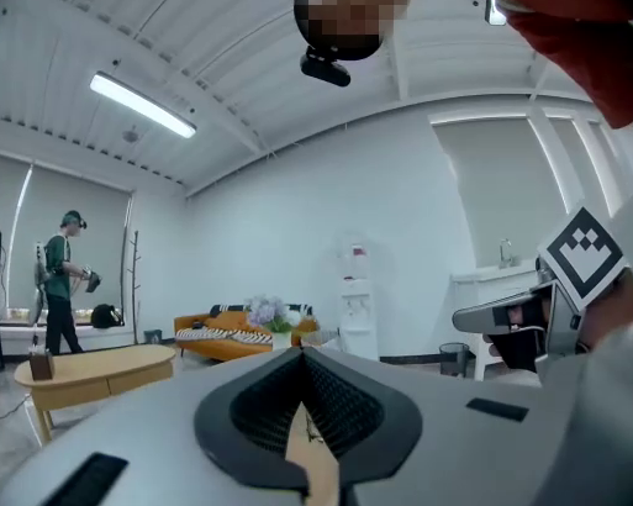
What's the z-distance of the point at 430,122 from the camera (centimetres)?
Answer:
181 cm
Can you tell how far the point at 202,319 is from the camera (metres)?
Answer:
2.27 m
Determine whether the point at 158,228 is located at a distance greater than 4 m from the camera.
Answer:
No
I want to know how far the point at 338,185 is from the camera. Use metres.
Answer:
2.11 m
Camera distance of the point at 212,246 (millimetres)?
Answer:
2758 mm
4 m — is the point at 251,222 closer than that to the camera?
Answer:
Yes
